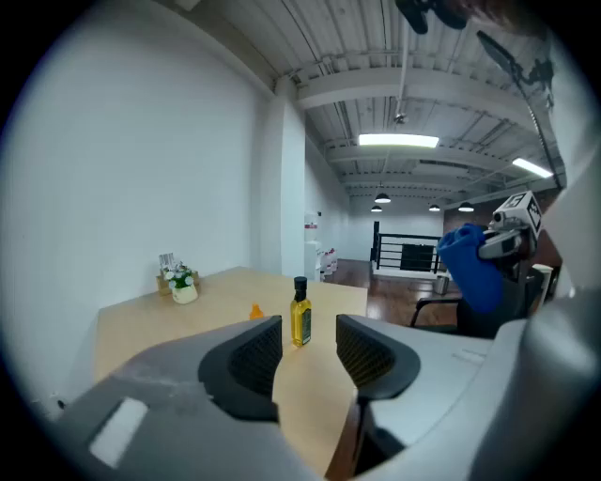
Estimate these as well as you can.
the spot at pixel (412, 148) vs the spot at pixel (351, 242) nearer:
The spot at pixel (412, 148).
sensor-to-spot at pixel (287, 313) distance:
0.52 m.
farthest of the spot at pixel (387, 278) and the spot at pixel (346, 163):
The spot at pixel (346, 163).
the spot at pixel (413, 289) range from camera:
2.19 m.
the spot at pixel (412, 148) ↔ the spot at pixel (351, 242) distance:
3.49 m.
